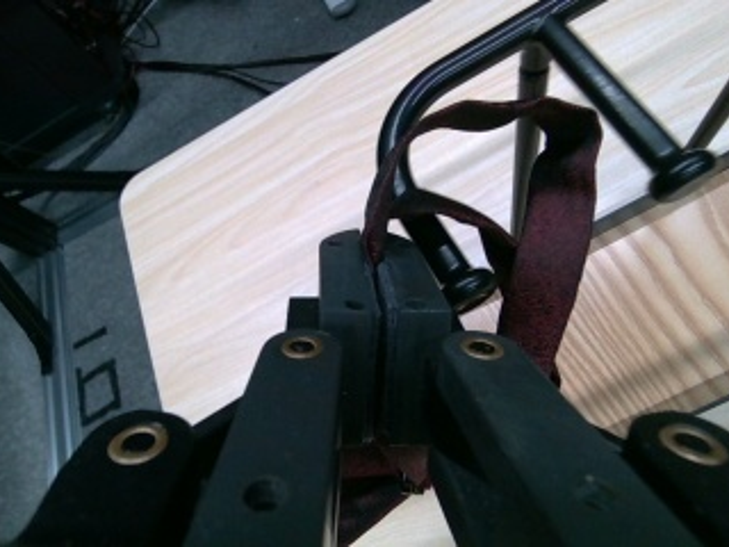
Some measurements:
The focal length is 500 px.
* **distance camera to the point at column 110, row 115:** 135.7 cm
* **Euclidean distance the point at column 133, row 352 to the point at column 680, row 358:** 107.6 cm
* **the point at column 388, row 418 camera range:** 8.9 cm
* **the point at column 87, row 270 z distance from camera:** 120.3 cm
